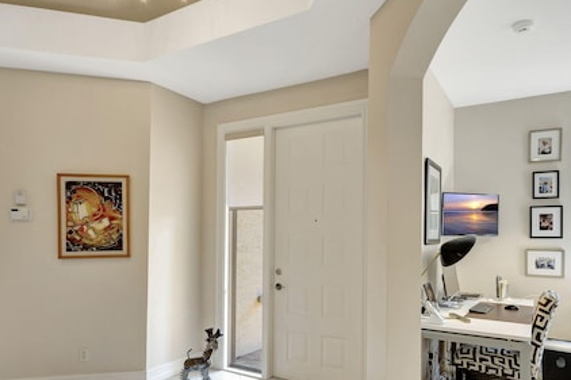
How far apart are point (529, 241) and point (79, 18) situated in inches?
172

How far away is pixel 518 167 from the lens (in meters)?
4.00

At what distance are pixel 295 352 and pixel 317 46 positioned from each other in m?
2.46

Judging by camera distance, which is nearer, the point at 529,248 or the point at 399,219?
the point at 399,219

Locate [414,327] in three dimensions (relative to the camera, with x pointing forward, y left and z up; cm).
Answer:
(216, -72, -77)

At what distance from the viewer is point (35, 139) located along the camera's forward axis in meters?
3.28

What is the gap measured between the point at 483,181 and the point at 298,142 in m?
2.04

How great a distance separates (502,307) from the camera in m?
3.21

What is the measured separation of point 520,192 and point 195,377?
3.60 meters

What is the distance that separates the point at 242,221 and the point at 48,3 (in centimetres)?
226

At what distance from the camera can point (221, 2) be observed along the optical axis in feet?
9.09

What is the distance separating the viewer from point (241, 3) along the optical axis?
8.79ft

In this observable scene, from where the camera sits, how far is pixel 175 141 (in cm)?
374

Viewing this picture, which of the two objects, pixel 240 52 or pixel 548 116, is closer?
pixel 240 52

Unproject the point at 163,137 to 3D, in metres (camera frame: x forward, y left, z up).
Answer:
(3.61, 1.08, 0.45)

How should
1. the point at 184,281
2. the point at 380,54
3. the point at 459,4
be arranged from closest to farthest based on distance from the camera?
the point at 459,4 → the point at 380,54 → the point at 184,281

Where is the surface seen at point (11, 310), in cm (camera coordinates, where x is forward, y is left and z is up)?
(311, 217, -96)

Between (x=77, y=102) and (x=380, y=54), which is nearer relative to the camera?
(x=380, y=54)

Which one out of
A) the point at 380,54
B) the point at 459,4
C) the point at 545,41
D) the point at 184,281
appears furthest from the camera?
the point at 184,281

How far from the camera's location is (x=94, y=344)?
10.6ft

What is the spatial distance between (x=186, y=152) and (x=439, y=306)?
2.63 meters

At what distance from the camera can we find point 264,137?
12.0 ft

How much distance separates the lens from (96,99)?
3439 millimetres
